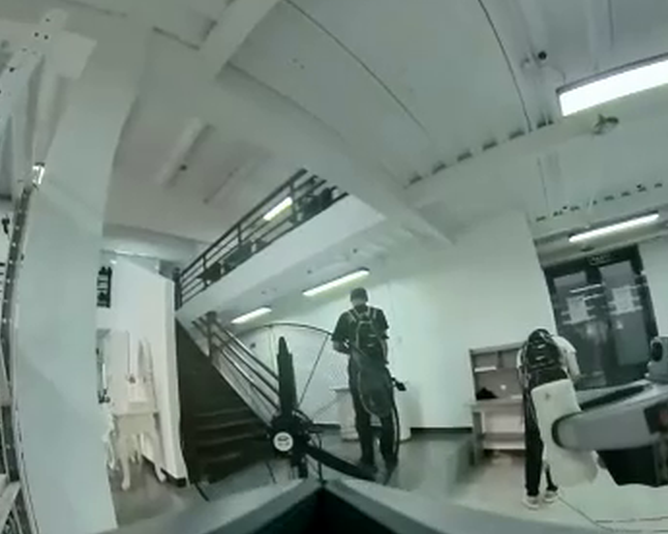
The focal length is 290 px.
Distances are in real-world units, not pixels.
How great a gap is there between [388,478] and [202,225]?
641.8 cm

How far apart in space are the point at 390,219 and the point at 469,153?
907 millimetres

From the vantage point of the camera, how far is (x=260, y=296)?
14.809 ft

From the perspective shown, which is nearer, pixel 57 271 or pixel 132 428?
pixel 57 271

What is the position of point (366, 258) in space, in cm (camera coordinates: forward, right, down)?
(421.4, 46.9, -13.0)

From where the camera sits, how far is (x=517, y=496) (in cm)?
168.4

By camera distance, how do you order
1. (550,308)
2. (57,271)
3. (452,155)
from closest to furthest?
1. (57,271)
2. (452,155)
3. (550,308)

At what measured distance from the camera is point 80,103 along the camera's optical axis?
0.79 meters

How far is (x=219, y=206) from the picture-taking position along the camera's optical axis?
7.01 meters

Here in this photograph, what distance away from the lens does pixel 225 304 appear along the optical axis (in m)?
4.45

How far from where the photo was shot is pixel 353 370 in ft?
7.85

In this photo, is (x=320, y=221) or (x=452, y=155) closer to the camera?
(x=452, y=155)

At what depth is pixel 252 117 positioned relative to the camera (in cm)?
154.0

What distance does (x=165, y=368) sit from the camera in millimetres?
2314

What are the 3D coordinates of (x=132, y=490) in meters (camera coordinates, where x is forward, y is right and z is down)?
(1.846, -1.906, 2.005)

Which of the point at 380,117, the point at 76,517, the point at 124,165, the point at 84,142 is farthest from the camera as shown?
the point at 124,165

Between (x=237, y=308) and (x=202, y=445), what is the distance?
257.3 centimetres

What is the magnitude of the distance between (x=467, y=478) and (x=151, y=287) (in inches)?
151.09

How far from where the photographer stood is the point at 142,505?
5.221ft

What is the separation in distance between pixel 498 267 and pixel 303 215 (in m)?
2.48

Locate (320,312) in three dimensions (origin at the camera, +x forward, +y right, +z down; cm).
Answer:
(402.2, -18.6, 62.7)

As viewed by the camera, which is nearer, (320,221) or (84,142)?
(84,142)

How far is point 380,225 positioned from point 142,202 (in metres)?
5.40
